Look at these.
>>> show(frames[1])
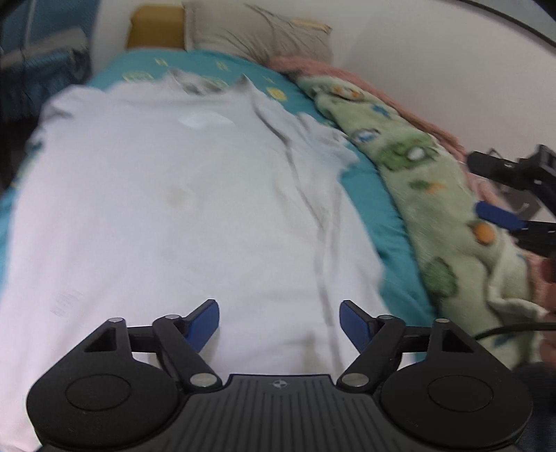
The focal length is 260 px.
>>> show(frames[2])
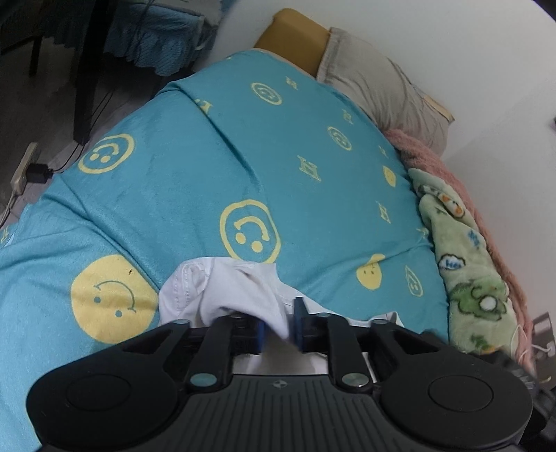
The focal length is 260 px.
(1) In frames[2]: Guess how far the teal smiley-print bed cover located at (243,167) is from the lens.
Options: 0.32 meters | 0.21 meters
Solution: 0.32 meters
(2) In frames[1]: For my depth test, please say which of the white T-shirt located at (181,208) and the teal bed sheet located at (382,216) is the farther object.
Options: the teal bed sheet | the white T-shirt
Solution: the teal bed sheet
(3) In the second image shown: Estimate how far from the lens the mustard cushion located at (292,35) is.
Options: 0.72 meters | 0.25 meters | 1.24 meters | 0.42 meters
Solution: 0.72 meters
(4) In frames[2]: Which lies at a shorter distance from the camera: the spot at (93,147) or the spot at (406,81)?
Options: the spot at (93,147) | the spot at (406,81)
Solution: the spot at (93,147)
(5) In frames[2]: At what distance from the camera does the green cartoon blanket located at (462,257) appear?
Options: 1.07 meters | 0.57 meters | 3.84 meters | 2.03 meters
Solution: 0.57 meters
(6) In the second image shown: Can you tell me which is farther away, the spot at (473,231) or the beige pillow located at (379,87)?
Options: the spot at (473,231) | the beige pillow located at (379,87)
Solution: the beige pillow located at (379,87)
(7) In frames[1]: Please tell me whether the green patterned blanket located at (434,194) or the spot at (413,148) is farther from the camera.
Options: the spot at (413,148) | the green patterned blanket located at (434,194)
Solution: the spot at (413,148)
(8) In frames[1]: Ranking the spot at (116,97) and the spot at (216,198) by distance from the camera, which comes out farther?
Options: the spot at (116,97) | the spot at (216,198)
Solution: the spot at (116,97)
